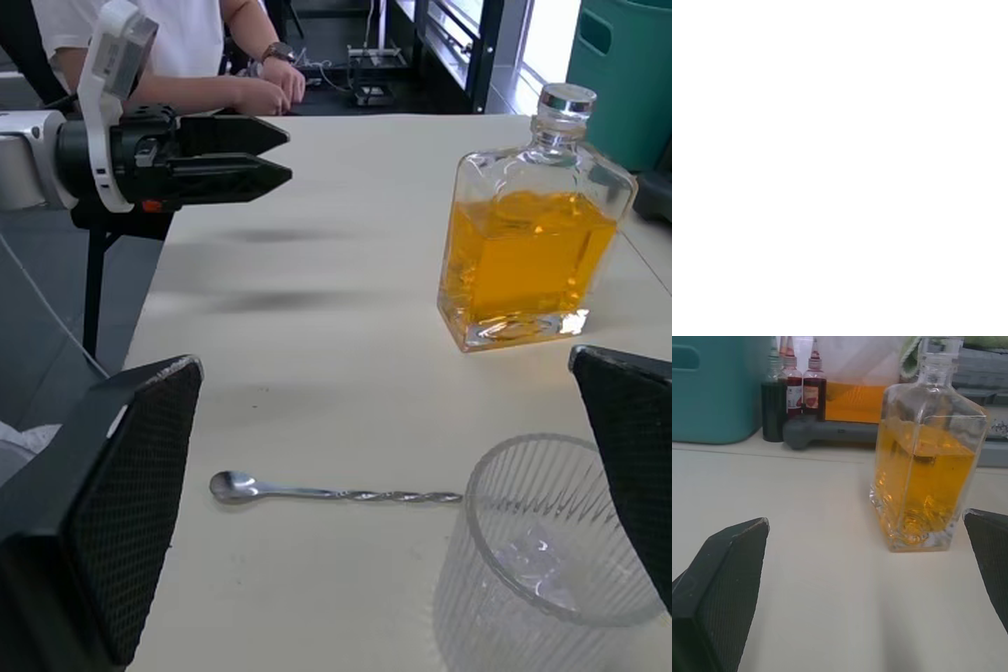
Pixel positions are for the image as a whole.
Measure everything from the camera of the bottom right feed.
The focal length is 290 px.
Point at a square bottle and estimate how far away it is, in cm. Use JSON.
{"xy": [929, 445], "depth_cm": 19.6}
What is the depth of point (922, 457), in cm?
19.9
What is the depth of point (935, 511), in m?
0.219
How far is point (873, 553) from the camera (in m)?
0.235
